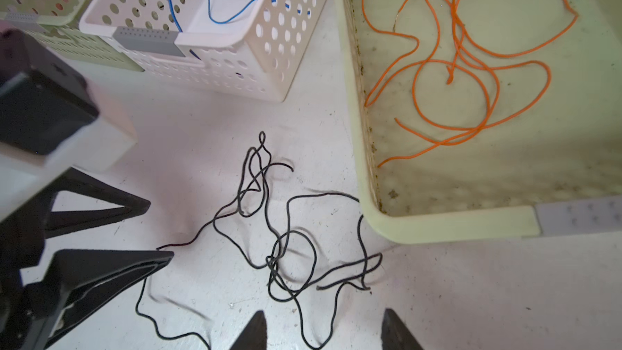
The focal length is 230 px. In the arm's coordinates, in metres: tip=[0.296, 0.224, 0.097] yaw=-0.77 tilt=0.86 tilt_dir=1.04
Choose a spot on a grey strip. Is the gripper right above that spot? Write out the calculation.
Grey strip: pixel (559, 221)
Going straight down, the gripper lands at: (348, 304)
Offset right in the picture: about 0.092 m
Offset up in the picture: about 0.033 m
Picture right, in the arm's axes = (cos(yaw), sin(yaw)) = (cos(-0.77), sin(-0.77)) = (0.718, -0.696)
Picture up, in the arm's axes = (-sin(yaw), cos(yaw)) = (0.696, 0.718)
Move = offset right * picture right + offset up * picture up = 0.092 * (0.718, -0.696) + 0.033 * (0.696, 0.718) = (0.089, -0.040) m
New position = tip + move = (0.296, 0.224) + (0.089, -0.040) = (0.385, 0.184) m
Distance to move = sqrt(0.089^2 + (-0.040)^2) = 0.098 m
Lined up (within 0.02 m)? 0.098 >= 0.02, so no
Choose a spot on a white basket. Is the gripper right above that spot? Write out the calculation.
White basket: pixel (251, 50)
Going straight down, the gripper lands at: (348, 304)
Offset right in the picture: about -0.054 m
Offset up in the picture: about 0.168 m
Picture right, in the arm's axes = (cos(yaw), sin(yaw)) = (cos(-0.77), sin(-0.77)) = (0.718, -0.696)
Picture up, in the arm's axes = (-sin(yaw), cos(yaw)) = (0.696, 0.718)
Move = offset right * picture right + offset up * picture up = -0.054 * (0.718, -0.696) + 0.168 * (0.696, 0.718) = (0.078, 0.158) m
New position = tip + move = (0.296, 0.224) + (0.078, 0.158) = (0.374, 0.382) m
Distance to move = sqrt(0.078^2 + 0.158^2) = 0.176 m
Lined up (within 0.02 m)? 0.176 >= 0.02, so no
